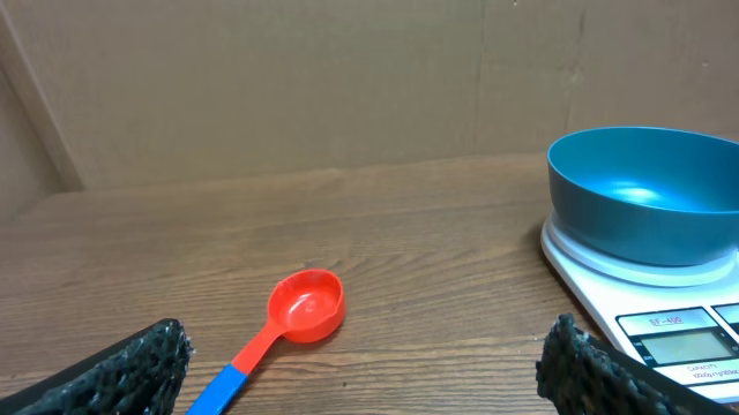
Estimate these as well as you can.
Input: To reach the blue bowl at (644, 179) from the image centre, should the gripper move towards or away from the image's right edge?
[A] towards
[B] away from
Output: A
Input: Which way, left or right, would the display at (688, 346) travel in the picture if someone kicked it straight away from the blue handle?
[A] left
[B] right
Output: B
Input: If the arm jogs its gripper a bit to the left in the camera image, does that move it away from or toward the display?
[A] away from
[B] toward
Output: A
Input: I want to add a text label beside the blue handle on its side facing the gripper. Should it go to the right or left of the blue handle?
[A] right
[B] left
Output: A
